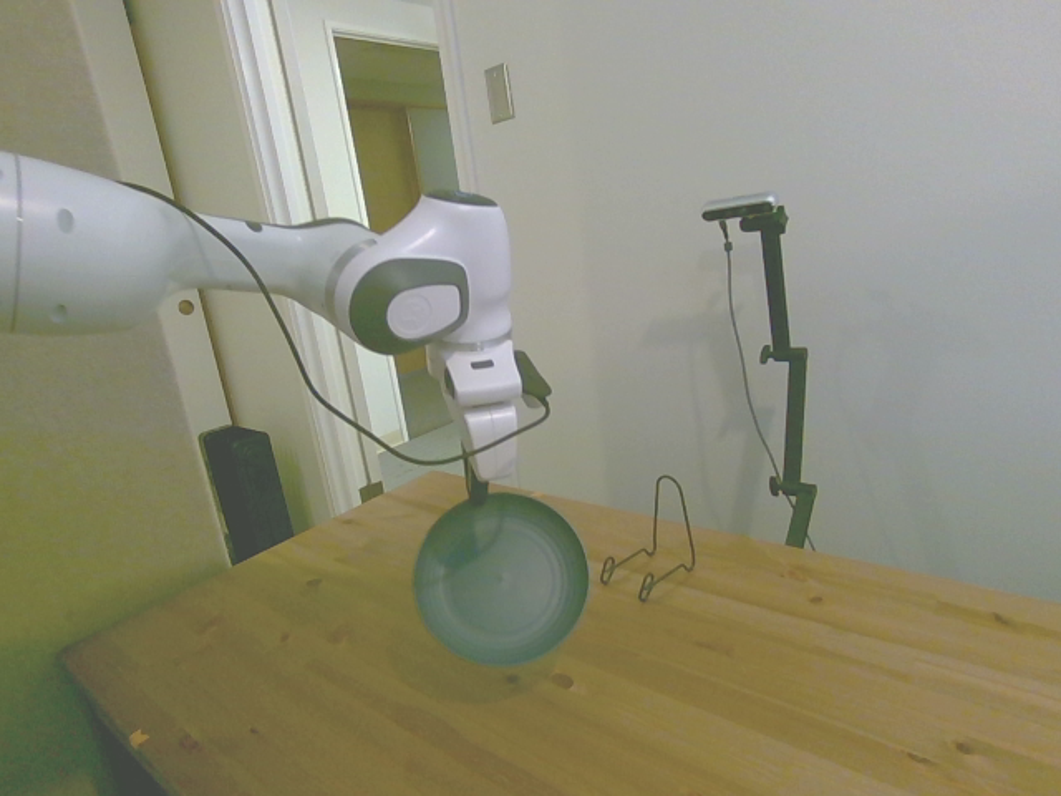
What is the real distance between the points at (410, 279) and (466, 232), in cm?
7.2
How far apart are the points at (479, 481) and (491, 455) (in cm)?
12.6
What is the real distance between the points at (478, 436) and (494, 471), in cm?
4.2
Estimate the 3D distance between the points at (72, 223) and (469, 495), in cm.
46.2
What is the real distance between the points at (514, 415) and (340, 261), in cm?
20.6
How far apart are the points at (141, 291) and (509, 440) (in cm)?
32.1
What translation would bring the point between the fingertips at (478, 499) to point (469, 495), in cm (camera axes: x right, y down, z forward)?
-0.8, -0.9, -1.9
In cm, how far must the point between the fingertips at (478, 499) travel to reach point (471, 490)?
2.8
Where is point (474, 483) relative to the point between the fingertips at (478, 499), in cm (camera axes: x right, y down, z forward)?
-0.1, -2.3, -2.8
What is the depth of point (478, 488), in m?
0.734
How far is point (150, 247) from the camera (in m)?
0.419
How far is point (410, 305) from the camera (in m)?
0.537
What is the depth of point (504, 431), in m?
0.606
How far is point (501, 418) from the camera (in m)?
0.603
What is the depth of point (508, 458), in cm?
61.7
